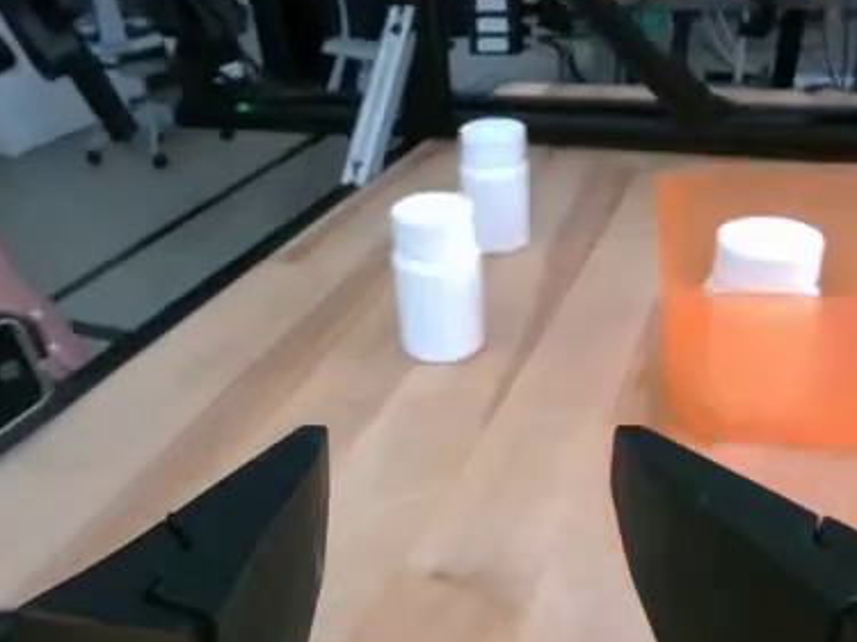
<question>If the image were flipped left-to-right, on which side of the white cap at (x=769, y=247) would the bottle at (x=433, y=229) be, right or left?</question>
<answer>Right</answer>
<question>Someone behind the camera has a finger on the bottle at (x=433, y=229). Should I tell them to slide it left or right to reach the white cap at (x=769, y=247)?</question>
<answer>Right</answer>
